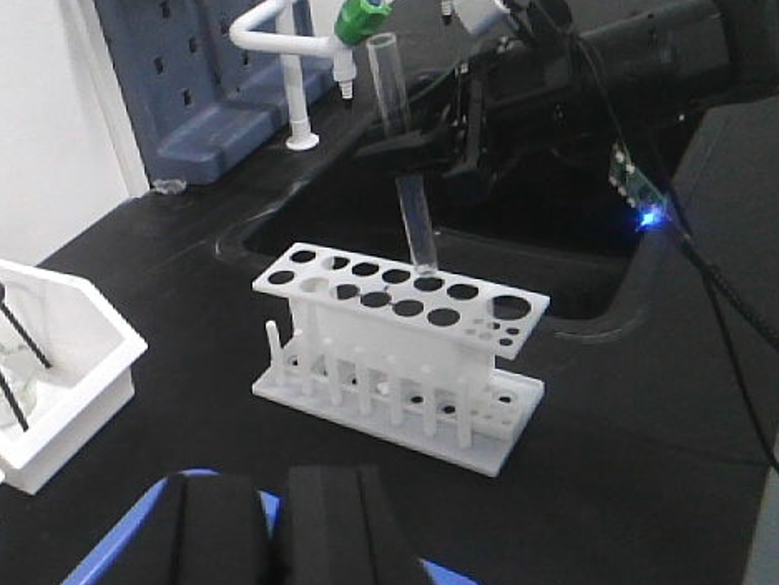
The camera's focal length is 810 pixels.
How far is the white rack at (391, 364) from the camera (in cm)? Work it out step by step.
True size ≈ 13.2 cm
Endpoints: (375, 437), (413, 273)
Apparent size = sqrt((413 - 375)^2 + (437 - 273)^2) = 168 px
Depth = focal length * true size / apparent size = 810 * 13.2 / 168 = 63.6 cm
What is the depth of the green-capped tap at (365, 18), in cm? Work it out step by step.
True size ≈ 4.0 cm
Endpoints: (344, 3), (377, 27)
Apparent size = sqrt((377 - 344)^2 + (27 - 3)^2) = 41 px
Depth = focal length * true size / apparent size = 810 * 4.0 / 41 = 79.0 cm
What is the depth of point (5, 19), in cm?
84.8
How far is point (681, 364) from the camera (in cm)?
65.1
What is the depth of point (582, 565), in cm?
52.8
